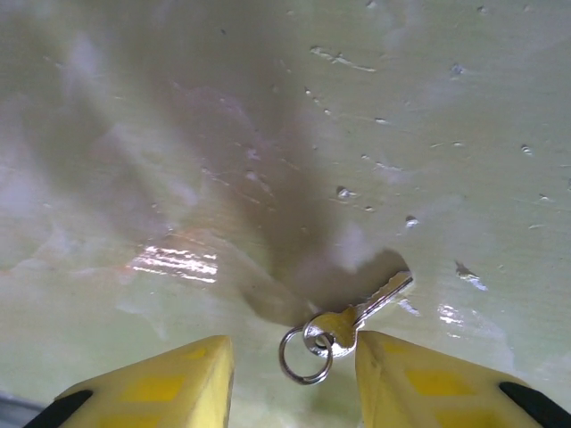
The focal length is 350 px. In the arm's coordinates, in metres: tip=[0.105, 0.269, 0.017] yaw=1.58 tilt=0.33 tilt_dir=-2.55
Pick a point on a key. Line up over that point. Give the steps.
Key: at (359, 315)
Going straight down, the gripper lands at: (298, 339)
Error right in the picture ≈ 0.017 m
Error up in the picture ≈ 0.009 m
Picture right, in the arm's axes = (cos(yaw), sin(yaw)) = (cos(1.58), sin(1.58)) = (-0.009, 1.000)
Picture up, in the arm's axes = (-sin(yaw), cos(yaw)) = (-1.000, -0.009)
Move = error right × picture right + error up × picture up = 0.017 × (-0.009, 1.000) + 0.009 × (-1.000, -0.009) = (-0.009, 0.017) m
New position = tip + move = (0.105, 0.269) + (-0.009, 0.017) = (0.096, 0.286) m
Distance to move = √((-0.009)² + 0.017²) = 0.019 m
Already lined up (within 0.02 m)? 0.019 < 0.02, so yes
